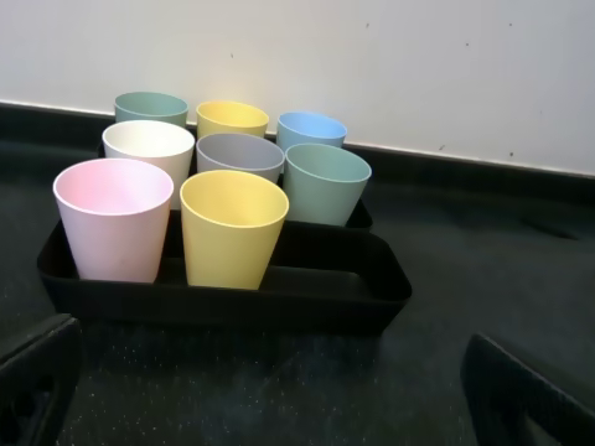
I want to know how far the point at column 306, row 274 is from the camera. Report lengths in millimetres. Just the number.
353

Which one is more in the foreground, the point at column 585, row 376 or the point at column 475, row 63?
point at column 585, row 376

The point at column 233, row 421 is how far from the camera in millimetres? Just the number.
228

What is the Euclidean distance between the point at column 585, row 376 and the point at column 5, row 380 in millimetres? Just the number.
387

